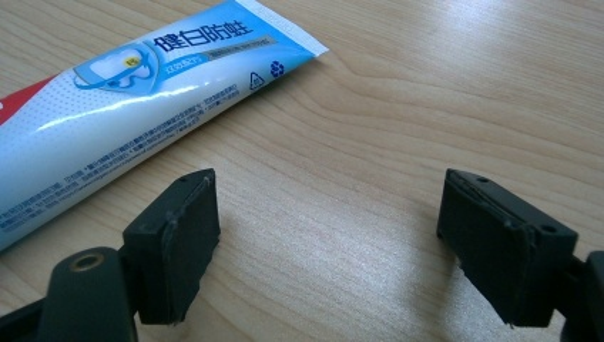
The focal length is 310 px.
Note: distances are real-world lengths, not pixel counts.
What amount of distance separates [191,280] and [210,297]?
0.096 ft

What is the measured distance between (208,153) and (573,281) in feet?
0.366

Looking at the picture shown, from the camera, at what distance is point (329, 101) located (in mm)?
133

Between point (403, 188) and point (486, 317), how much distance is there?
0.153ft

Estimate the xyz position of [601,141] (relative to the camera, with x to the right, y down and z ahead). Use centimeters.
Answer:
(11.9, -1.1, 12.2)

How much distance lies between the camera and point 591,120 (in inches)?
5.02

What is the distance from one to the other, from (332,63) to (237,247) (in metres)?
0.093

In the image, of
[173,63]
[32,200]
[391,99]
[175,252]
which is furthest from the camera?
[391,99]

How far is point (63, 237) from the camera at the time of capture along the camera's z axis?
0.106 metres

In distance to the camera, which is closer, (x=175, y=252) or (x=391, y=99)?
(x=175, y=252)

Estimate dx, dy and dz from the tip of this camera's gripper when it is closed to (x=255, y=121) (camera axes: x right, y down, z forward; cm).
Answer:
(-2.8, -2.7, 1.6)

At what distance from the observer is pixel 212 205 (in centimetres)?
8.5

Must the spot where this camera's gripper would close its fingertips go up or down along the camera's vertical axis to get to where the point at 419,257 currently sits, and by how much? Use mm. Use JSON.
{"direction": "down", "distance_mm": 22}

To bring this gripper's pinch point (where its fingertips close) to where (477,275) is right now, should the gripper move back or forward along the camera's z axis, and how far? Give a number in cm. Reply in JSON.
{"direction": "back", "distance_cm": 3.8}

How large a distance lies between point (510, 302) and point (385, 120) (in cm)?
8.1

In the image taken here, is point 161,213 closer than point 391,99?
Yes

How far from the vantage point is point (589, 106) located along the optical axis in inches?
5.16

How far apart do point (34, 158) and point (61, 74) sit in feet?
0.108

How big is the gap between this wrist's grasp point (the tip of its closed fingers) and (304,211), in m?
0.012

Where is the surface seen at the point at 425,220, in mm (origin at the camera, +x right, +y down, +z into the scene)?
(43, 17, 108)

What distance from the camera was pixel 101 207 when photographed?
4.36 inches

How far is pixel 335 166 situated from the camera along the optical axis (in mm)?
118

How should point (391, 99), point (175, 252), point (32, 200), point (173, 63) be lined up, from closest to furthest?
point (175, 252), point (32, 200), point (173, 63), point (391, 99)

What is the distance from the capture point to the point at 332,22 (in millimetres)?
159

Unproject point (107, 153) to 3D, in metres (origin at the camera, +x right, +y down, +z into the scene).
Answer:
(-0.062, -0.006, 0.099)

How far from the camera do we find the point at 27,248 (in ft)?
0.341
